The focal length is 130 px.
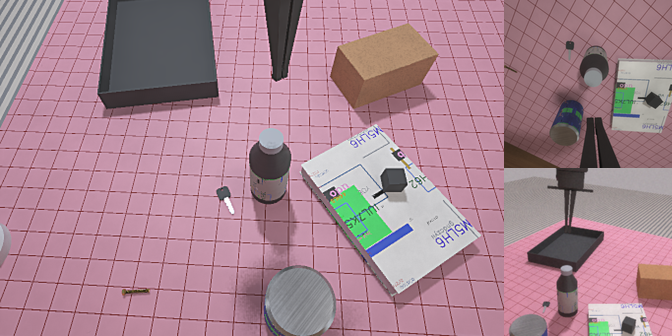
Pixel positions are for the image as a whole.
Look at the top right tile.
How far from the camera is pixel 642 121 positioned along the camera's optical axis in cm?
39.3

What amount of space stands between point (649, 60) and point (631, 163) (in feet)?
1.33

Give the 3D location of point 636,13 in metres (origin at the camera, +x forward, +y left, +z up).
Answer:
(0.296, -0.107, 0.155)

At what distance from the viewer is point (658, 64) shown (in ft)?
1.04

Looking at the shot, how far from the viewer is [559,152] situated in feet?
1.72

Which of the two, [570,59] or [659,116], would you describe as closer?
[570,59]

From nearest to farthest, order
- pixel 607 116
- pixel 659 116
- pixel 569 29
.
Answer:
pixel 569 29, pixel 659 116, pixel 607 116

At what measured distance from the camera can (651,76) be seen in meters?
0.33

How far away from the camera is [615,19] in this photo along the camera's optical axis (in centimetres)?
30.5

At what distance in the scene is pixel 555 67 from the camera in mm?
367

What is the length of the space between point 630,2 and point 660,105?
26.7 cm

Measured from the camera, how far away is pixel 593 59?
24.1 cm

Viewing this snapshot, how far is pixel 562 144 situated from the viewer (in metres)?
0.34

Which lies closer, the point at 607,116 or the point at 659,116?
the point at 659,116

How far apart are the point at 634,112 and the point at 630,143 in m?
0.16

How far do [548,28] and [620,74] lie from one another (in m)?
0.21

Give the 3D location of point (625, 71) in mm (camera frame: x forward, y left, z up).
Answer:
(330, -92, 31)
